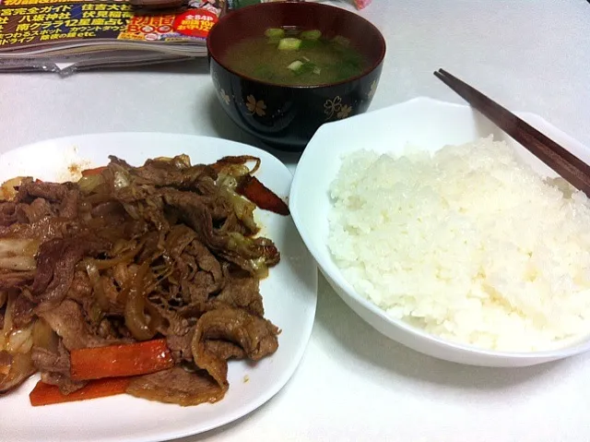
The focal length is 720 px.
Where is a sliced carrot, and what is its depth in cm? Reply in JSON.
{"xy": [120, 360], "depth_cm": 34.7}
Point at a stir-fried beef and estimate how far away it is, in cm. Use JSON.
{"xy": [177, 388], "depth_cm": 34.5}
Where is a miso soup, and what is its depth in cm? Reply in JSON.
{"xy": [295, 58], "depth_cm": 48.5}
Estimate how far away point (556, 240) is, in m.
0.375
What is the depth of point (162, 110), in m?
0.539
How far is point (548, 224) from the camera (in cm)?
38.0
